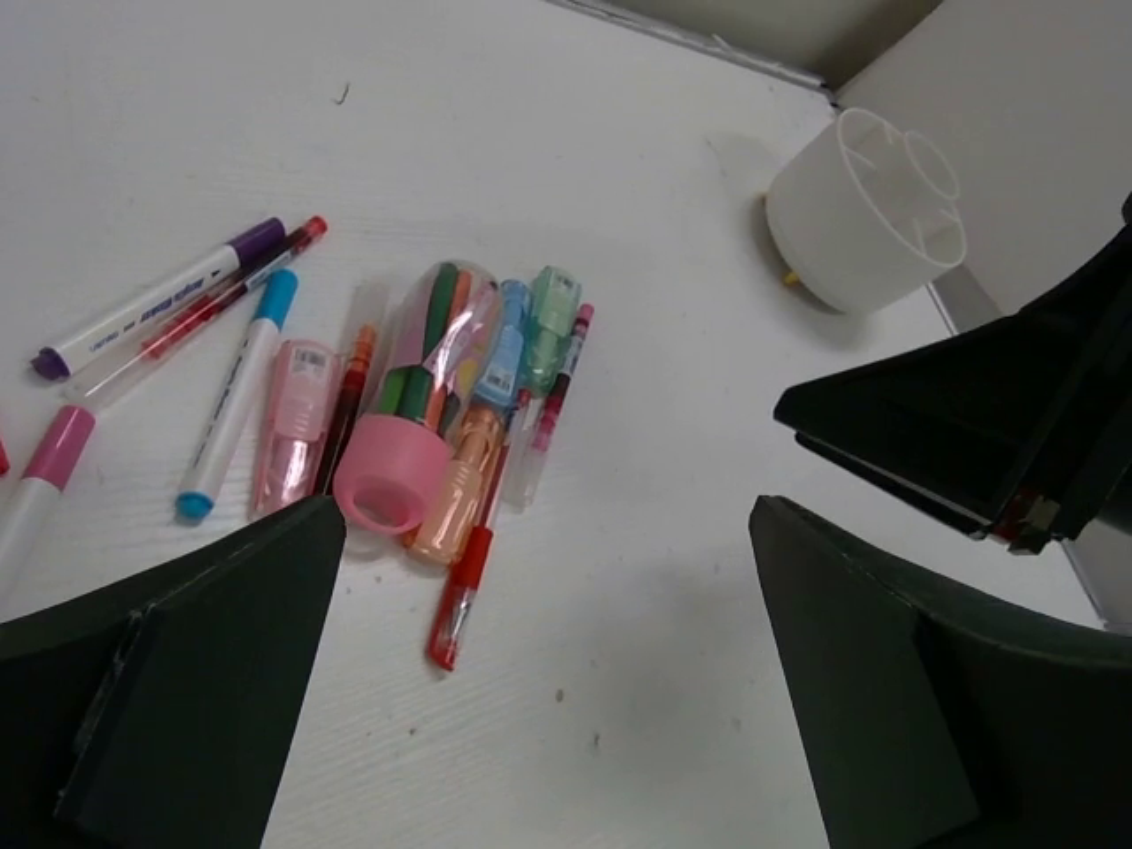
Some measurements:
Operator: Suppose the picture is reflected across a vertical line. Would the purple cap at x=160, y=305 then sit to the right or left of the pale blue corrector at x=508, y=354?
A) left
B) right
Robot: B
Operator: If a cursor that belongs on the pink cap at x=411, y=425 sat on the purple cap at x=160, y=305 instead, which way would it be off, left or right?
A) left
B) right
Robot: A
